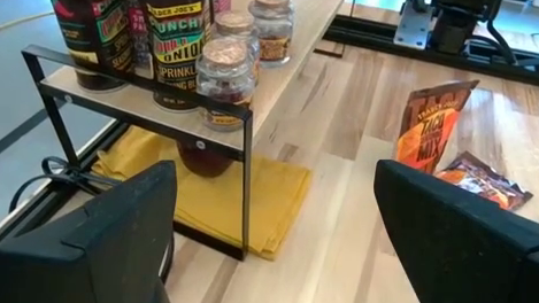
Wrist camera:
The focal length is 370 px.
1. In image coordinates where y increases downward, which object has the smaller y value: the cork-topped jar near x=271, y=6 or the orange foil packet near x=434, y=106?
The cork-topped jar
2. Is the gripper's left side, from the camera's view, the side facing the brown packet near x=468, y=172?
No
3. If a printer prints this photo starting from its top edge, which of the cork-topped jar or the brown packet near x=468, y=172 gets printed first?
The cork-topped jar
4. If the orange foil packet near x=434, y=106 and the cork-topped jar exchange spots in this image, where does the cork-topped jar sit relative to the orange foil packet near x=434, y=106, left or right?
Right
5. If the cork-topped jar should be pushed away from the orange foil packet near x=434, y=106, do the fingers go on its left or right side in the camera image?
Right
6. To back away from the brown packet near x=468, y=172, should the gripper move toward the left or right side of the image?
Left
